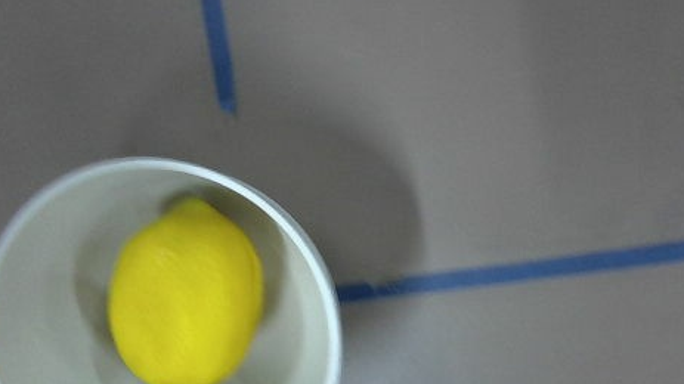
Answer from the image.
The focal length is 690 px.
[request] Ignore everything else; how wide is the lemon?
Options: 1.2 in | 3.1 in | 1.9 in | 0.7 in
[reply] 3.1 in
